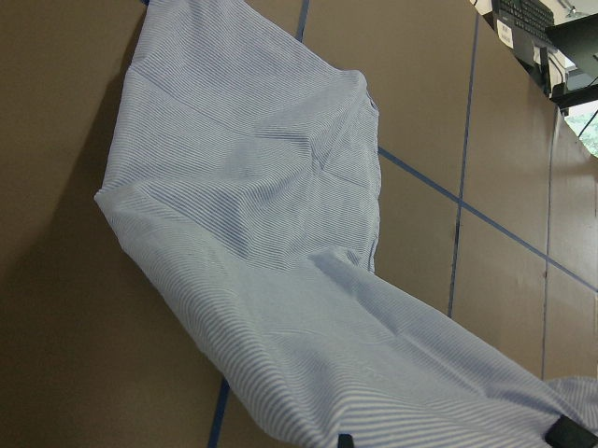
(1) How far off is the spot at (455, 39) from whoever took this picture (cm)? Format: JSON
Solution: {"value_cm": 76.8}
(2) Say the depth of the spot at (249, 170). I need it in cm. Format: JSON
Solution: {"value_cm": 41.9}
(3) distance from camera to the spot at (461, 111) (cm)? Format: JSON
Solution: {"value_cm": 76.2}
(4) What's the depth of the spot at (501, 107) in this frame (cm)? Format: JSON
Solution: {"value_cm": 87.8}
(5) What's the depth to the spot at (536, 193) (cm)? Format: JSON
Solution: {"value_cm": 97.3}
(6) Looking at this photo, is the spot at (4, 252) farther from the camera than the spot at (418, 177)? Format: JSON
Solution: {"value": false}
